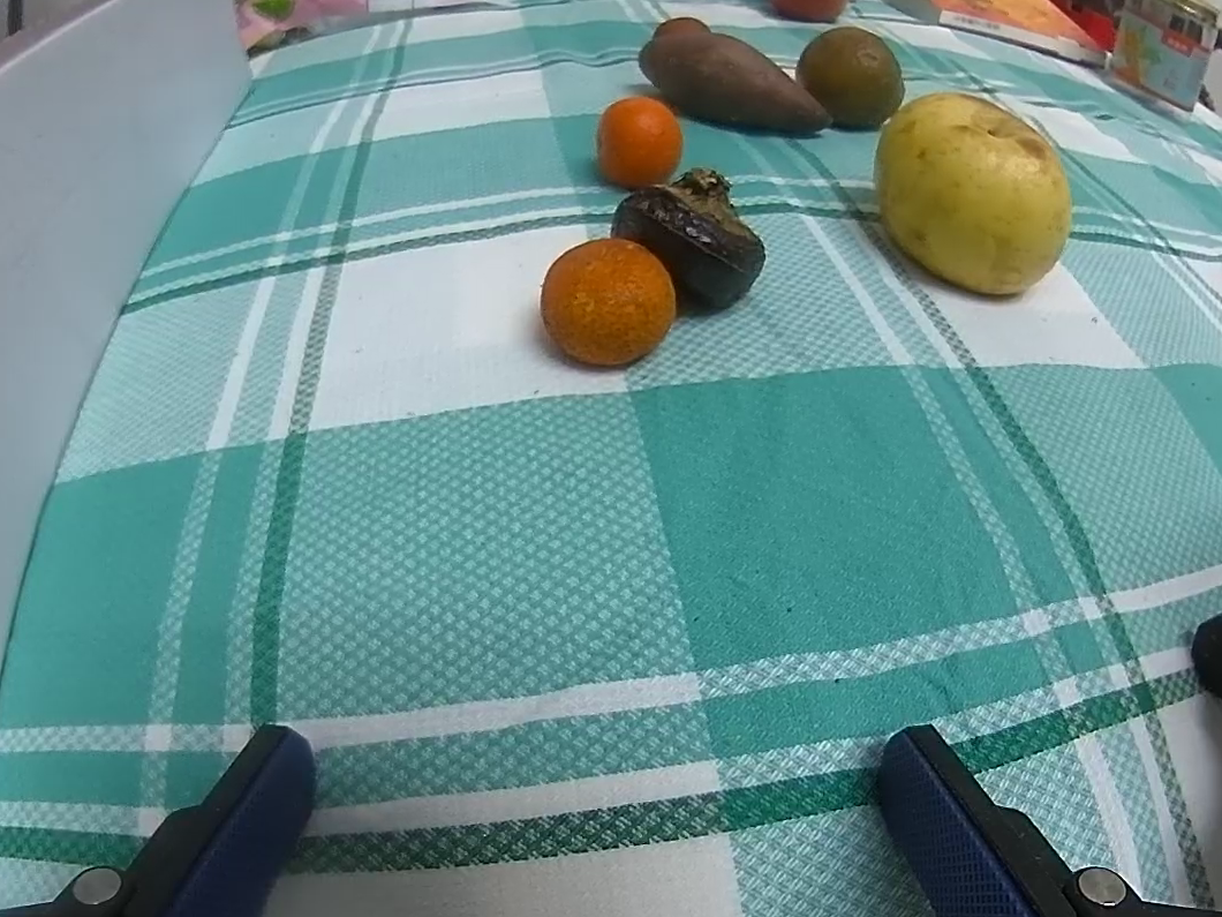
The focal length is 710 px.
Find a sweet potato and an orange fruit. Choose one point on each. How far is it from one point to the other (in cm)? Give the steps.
Sweet potato: pixel (715, 79), depth ≈ 23.8 cm
Orange fruit: pixel (606, 297), depth ≈ 15.2 cm
Offset in the image plane ≈ 13.7 cm
Depth offset = 23.8 − 15.2 = 8.6 cm
Distance = √(offset in the image plane² + depth offset²) = √(13.7² + 8.6²) = 16.2 cm
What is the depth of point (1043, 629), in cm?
12.1
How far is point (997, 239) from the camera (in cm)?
16.3
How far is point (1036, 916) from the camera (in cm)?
6.1
